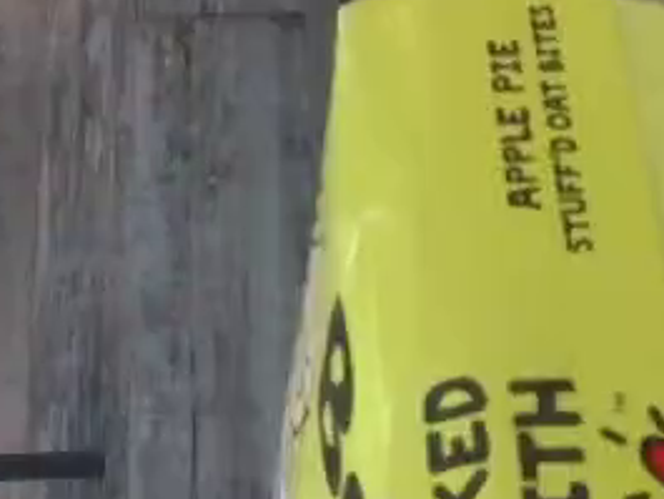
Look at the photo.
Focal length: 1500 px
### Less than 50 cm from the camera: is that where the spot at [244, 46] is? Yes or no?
no

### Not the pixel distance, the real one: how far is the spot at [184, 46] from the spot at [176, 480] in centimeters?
32

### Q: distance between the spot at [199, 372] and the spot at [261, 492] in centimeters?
9

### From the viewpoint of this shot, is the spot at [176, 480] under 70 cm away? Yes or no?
no

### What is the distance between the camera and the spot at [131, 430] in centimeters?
103

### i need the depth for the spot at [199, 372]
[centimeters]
105

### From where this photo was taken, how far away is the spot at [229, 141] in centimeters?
110

